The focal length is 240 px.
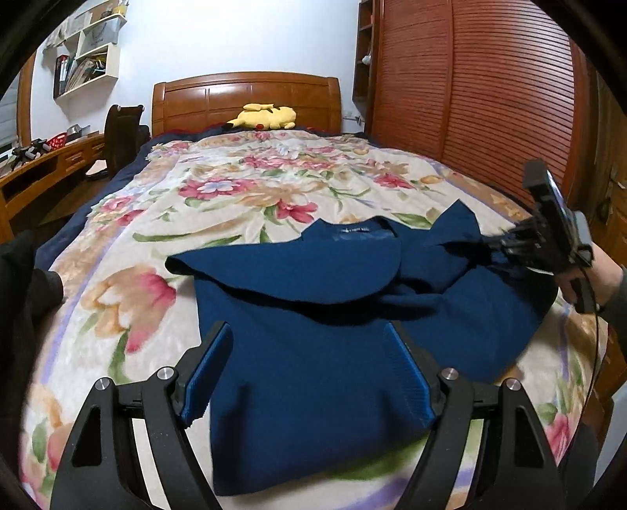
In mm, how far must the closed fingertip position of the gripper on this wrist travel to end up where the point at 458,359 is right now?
131

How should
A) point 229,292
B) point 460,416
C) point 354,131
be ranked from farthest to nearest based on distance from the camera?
point 354,131 → point 229,292 → point 460,416

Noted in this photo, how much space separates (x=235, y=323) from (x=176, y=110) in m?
1.690

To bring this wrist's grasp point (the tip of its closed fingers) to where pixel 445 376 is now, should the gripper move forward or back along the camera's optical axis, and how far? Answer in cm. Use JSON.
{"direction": "back", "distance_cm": 6.4}

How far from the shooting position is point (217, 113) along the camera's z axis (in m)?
1.306

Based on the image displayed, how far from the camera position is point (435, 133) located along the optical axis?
3.079 feet

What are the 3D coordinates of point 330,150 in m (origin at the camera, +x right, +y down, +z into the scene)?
(0.104, -0.520, 1.020)

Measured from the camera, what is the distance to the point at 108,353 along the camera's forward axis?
0.554 feet

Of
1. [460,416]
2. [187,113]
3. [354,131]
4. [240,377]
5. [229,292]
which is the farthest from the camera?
[354,131]

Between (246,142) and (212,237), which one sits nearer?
(212,237)

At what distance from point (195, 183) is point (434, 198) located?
64.3 centimetres

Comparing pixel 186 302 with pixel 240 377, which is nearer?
pixel 240 377

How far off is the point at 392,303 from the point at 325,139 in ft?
4.494

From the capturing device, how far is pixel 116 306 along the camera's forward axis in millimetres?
219

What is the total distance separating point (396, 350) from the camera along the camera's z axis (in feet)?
0.303

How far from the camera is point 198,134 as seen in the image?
120.9 centimetres

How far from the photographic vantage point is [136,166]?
32.26 inches

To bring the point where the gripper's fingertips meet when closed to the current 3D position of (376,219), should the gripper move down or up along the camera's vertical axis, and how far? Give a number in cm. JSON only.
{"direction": "up", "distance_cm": 11.2}

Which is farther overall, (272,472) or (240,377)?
(240,377)

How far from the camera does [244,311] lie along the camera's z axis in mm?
200

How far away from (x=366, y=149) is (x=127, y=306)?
3.805ft

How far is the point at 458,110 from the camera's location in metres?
0.759

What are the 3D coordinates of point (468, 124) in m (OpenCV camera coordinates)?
(0.692, -0.603, 0.743)

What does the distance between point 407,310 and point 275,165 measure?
0.718 metres

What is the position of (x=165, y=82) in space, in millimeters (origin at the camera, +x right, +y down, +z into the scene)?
(-969, -1237, 1073)

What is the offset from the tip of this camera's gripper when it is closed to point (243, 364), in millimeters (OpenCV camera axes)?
(-45, 36, 29)

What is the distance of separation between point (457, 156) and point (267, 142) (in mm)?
951
